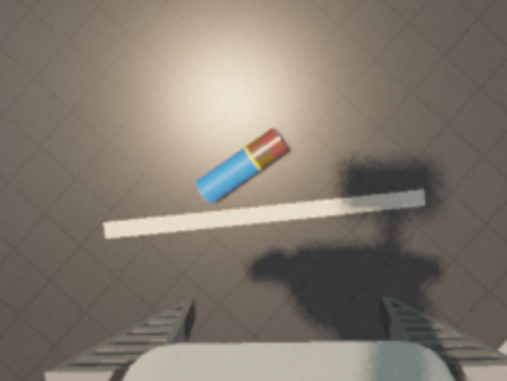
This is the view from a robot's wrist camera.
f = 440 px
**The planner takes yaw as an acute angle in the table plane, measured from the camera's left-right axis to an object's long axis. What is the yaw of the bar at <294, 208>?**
6 deg.

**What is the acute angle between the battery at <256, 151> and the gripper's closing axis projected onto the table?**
34 deg.

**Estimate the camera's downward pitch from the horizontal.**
81 deg.

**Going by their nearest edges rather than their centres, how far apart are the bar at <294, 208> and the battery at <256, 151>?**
0.8cm.

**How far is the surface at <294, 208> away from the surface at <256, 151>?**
5.4cm.

